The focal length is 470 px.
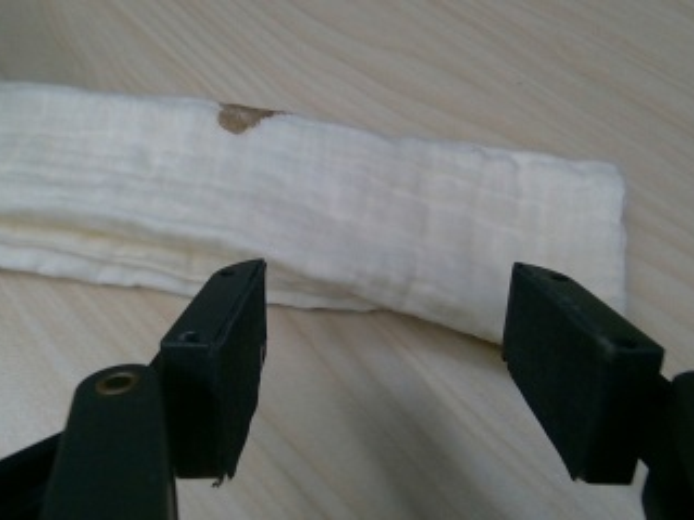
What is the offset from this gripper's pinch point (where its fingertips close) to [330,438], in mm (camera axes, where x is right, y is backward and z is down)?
(-12, -22, 45)

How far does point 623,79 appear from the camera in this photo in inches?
7.83

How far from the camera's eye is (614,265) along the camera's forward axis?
0.159 meters

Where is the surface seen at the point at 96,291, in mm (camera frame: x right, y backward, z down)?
(-83, -155, 10)

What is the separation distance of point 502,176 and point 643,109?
0.231 feet

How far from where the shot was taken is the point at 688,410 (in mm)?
61

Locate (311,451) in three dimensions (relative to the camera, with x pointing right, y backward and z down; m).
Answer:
(-0.010, -0.133, 0.054)

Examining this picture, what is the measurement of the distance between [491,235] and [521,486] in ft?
0.259

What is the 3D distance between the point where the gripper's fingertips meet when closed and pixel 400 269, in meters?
0.046

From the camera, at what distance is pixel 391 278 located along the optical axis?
0.156m

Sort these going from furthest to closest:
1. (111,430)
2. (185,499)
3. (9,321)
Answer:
(9,321) → (185,499) → (111,430)

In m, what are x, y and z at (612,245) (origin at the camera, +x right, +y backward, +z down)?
(0.091, -0.162, -0.005)

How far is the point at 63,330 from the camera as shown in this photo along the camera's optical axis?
0.487 feet

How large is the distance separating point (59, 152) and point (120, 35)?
0.081 metres

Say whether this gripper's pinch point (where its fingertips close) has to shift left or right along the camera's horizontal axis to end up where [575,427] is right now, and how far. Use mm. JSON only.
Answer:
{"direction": "right", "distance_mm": 29}

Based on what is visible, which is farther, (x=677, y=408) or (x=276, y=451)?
(x=276, y=451)

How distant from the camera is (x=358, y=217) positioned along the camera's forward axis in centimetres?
16.2

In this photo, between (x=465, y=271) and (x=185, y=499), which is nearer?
(x=185, y=499)

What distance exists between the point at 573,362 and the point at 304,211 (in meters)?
0.104

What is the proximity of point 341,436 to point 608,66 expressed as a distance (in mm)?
188

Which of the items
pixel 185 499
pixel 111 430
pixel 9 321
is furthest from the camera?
pixel 9 321

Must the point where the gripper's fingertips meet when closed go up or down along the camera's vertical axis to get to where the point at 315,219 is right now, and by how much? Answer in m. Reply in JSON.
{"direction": "up", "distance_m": 0.020}

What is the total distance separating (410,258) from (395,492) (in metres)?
0.072

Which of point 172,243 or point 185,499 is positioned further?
point 172,243

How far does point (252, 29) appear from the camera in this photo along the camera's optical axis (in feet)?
0.700

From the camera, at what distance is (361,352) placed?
0.478ft

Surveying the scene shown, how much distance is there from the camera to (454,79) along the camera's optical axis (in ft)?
0.651
